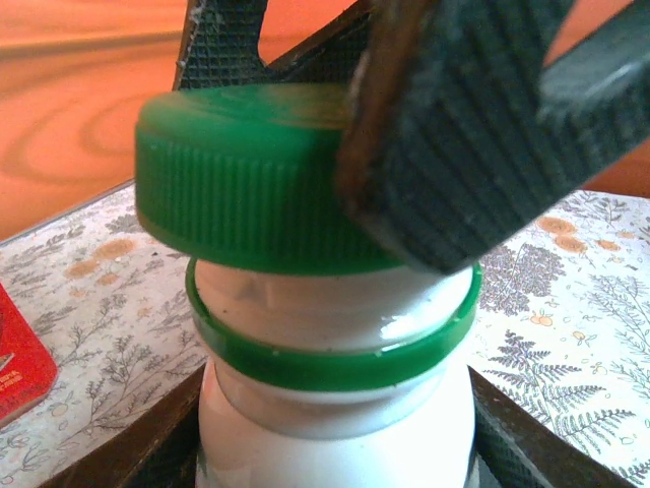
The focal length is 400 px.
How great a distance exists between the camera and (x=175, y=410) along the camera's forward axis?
76 mm

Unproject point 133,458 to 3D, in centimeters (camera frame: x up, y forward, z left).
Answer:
(-3.4, 6.2, 3.1)

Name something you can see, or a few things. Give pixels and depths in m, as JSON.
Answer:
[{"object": "white bottle", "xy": [336, 408], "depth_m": 0.063}, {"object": "green cap", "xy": [244, 183], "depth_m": 0.043}]

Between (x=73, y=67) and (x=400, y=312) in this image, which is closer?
(x=400, y=312)

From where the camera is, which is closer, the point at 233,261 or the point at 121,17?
the point at 233,261

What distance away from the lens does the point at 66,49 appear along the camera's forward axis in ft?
1.63

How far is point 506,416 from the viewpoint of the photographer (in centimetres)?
7.3

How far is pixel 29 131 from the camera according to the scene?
480 mm

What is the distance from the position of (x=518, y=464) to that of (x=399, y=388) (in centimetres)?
2.3

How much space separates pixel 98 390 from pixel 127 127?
0.47 m

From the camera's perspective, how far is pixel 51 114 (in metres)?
0.50

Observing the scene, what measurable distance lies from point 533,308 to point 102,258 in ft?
1.35

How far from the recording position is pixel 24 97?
0.47 metres

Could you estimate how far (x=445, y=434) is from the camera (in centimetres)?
7.1

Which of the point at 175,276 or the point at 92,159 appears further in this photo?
the point at 92,159

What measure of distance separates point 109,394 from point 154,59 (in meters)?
0.55

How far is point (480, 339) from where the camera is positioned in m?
0.30

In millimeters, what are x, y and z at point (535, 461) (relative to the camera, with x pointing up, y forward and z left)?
(-34, 61, -33)
